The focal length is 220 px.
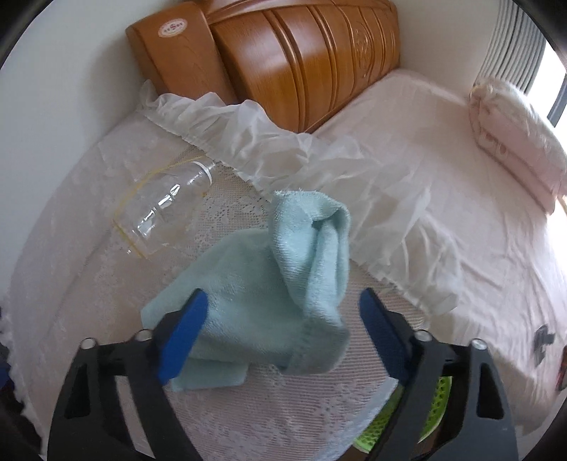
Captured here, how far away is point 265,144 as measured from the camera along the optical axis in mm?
211

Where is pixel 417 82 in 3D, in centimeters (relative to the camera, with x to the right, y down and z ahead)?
(79.4, -89.3, 87.4)

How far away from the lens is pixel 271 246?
12.5 centimetres

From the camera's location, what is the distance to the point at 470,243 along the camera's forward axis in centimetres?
46.8

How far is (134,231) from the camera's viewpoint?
190 millimetres

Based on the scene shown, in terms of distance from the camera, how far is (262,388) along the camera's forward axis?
123mm

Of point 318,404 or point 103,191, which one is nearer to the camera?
point 318,404

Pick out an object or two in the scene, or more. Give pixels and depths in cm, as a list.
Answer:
- crumpled light-blue towel (269, 284): 12.7 cm

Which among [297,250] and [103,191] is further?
[103,191]

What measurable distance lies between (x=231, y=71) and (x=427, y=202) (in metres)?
0.43

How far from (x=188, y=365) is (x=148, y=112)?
0.41 metres

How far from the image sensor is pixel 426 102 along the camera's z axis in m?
0.77

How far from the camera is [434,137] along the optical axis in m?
0.66

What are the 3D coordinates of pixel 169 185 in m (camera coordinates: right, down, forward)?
(-0.123, -0.053, 0.211)

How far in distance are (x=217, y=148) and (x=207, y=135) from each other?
0.03 metres

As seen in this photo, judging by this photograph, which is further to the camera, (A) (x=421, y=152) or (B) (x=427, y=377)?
(A) (x=421, y=152)

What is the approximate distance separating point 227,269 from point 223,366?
0.213 ft

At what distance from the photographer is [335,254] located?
13.2cm
